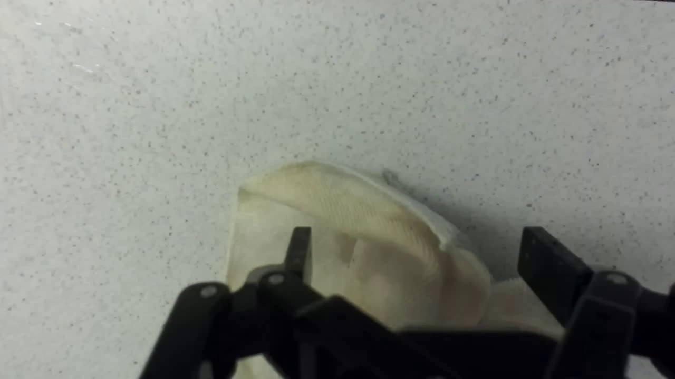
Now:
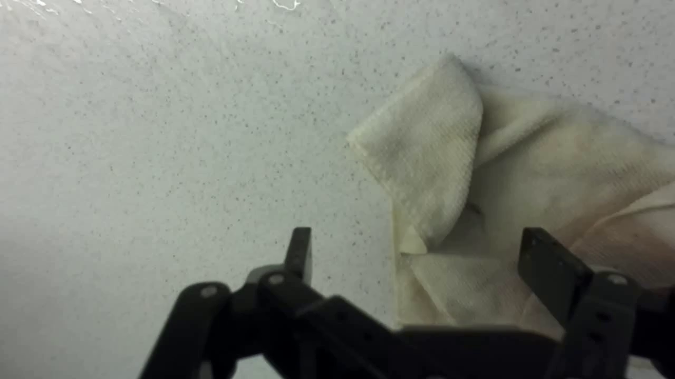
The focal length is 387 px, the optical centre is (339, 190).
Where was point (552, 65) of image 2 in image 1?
[348, 161]
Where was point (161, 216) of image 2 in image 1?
out of view
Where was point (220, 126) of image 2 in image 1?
[0, 190]
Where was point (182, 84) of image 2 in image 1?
out of view
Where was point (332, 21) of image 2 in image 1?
[137, 91]
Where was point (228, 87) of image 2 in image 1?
[11, 147]
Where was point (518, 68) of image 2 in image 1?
[319, 160]
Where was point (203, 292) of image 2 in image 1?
on the gripper
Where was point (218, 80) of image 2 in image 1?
out of view
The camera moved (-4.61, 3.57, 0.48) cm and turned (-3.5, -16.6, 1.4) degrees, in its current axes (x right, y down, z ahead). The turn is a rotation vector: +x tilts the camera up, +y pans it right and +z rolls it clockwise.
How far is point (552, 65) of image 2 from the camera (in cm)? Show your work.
Same point in image 1: (348, 161)
Lens distortion: small
With the camera's turn undone = (348, 161) rotated by (3.5, 16.6, -1.4) degrees = (464, 133)
Parallax in x = 464 - 552 = -88 px
Pixels from centre = 464 - 339 = 125 px
Depth = (focal length * move right - pixels from centre * move ahead) / parallax = (387 * (-4.61) - 125 * 0.48) / (-88) = (-1784.07 - 60) / (-88) = -1844.07 / (-88) = 21.0 cm
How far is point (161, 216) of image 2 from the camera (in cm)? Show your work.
Same point in image 1: out of view, so can't triangulate
Depth by eye: about 33.6 cm
